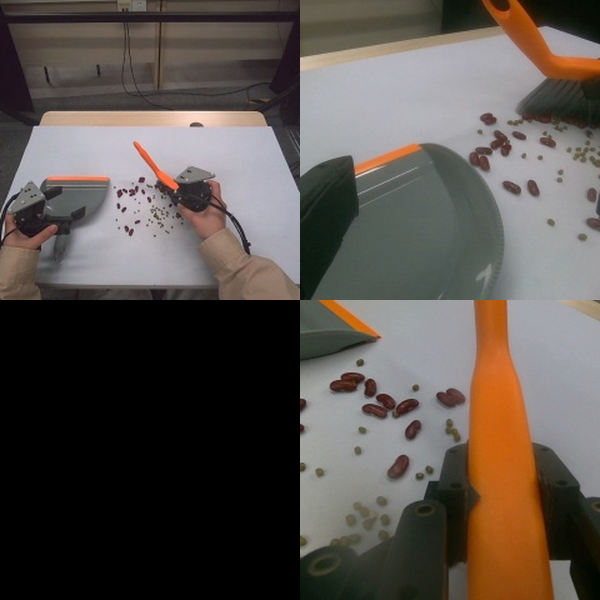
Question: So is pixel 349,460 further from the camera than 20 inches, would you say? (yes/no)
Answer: no

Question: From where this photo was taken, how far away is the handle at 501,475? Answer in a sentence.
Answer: The depth of the handle at 501,475 is 3.0 inches.

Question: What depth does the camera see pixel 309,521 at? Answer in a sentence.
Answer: Seen from the camera, pixel 309,521 lies at a depth of 5.5 inches.

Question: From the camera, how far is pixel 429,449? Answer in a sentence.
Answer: Pixel 429,449 has a depth from the camera of 6.7 inches.

